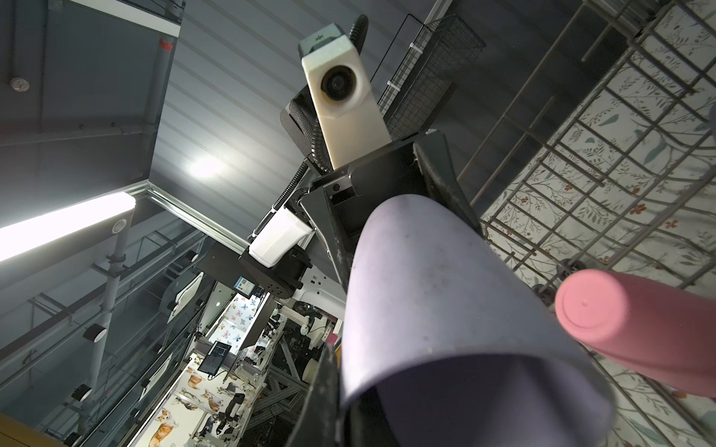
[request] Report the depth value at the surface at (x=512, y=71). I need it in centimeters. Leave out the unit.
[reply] 61.2
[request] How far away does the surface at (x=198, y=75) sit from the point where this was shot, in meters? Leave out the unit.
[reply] 0.699
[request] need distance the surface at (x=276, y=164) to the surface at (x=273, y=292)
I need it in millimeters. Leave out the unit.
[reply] 404
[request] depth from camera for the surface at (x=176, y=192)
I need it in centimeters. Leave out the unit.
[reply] 84.2
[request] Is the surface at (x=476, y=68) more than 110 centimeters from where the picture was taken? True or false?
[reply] false
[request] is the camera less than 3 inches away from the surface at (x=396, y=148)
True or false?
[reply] false
